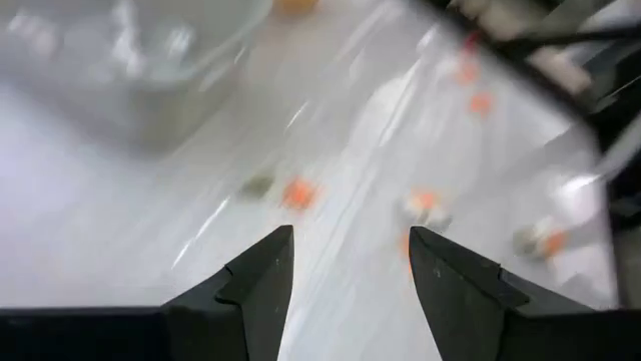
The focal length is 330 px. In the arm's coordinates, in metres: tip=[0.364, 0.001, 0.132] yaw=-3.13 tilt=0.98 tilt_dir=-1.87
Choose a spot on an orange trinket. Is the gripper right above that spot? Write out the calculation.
Orange trinket: at (298, 193)
Where the gripper would land: (255, 313)
Error right in the image ≈ 0.024 m
Error up in the image ≈ 0.095 m
Image right, in the arm's axes = (cos(yaw), sin(yaw)) = (cos(-3.13), sin(-3.13)) = (-1.000, -0.012)
Image up, in the arm's axes = (-sin(yaw), cos(yaw)) = (0.012, -1.000)
Move = error right * image right + error up * image up = 0.024 * (-1.000, -0.012) + 0.095 * (0.012, -1.000) = (-0.023, -0.095) m
Target = tip + move = (0.364, 0.001) + (-0.023, -0.095) = (0.341, -0.094) m
Length of the move = sqrt((-0.023)^2 + (-0.095)^2) = 0.098 m
Lined up (within 0.02 m)? 0.098 >= 0.02, so no
